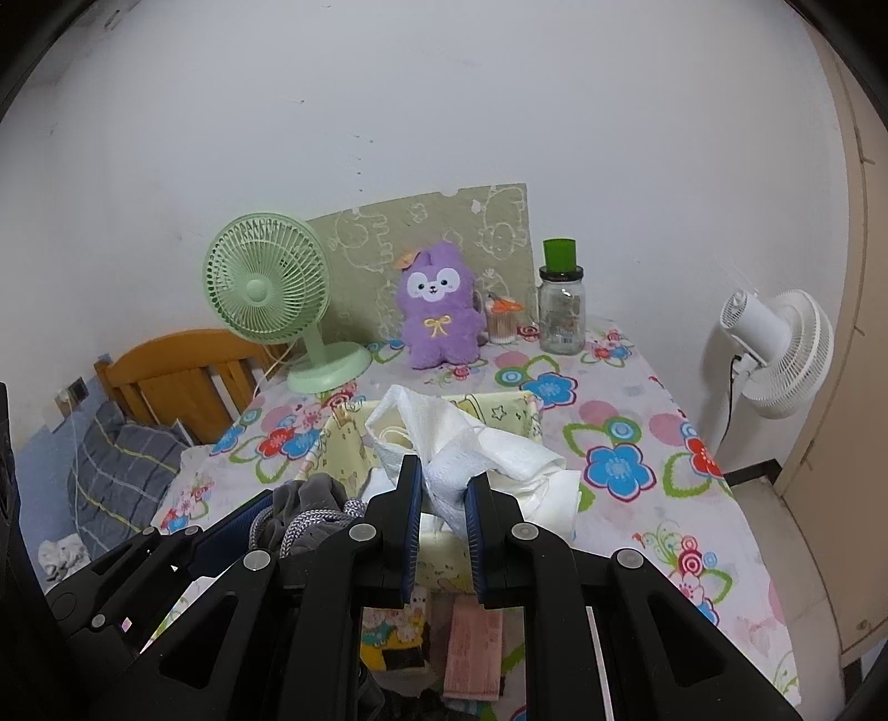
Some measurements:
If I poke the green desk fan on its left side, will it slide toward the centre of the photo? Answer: yes
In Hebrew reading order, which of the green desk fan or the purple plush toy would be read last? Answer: the green desk fan
